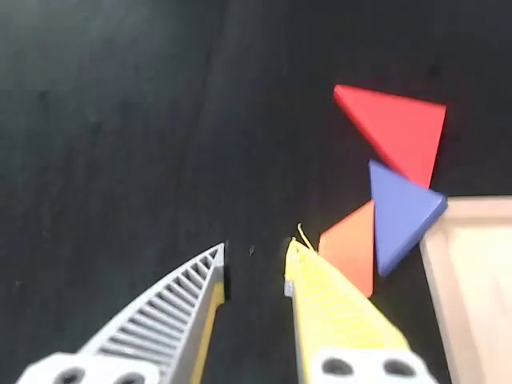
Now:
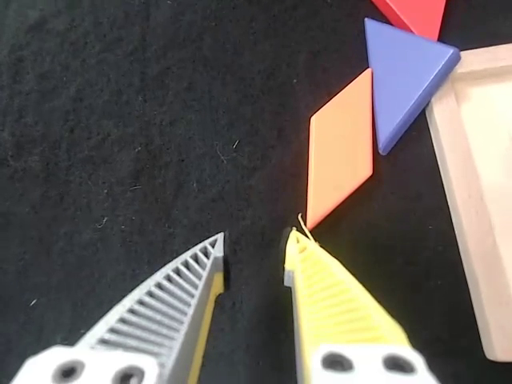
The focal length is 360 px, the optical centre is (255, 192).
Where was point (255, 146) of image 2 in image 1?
[269, 253]
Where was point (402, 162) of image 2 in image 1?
[399, 286]
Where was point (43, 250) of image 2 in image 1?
[60, 329]
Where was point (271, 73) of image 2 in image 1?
[288, 192]
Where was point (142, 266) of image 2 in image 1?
hidden
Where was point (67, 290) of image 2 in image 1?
hidden
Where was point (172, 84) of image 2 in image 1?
[202, 190]
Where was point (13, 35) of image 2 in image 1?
[70, 130]
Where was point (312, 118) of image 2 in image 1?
[321, 235]
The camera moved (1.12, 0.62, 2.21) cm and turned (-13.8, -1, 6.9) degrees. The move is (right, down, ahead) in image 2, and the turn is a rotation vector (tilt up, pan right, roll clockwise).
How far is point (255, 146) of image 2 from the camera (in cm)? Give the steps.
In image 1: (269, 253)
Lens distortion: small
With the camera's turn undone = (269, 253) rotated by (13.8, 1, -6.9) degrees = (277, 163)
Parallax in x = 277 - 255 = 22 px
Pixels from centre = 277 - 255 = 22 px
Depth = (focal length × move right - pixels from centre × move ahead) / parallax = (360 × 1.12 - 22 × 2.21) / 22 = (403.2 - 48.62) / 22 = 354.58 / 22 = 16.1 cm
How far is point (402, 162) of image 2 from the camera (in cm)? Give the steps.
In image 1: (399, 286)
Lens distortion: small
With the camera's turn undone = (399, 286) rotated by (13.8, 1, -6.9) degrees = (407, 180)
Parallax in y = 180 - 162 = 18 px
Pixels from centre = 180 - 192 = -12 px
Depth = (focal length × move down - pixels from centre × move ahead) / parallax = (360 × 0.62 - (-12) × 2.21) / 18 = (223.2 - (-26.52)) / 18 = 249.72 / 18 = 13.9 cm
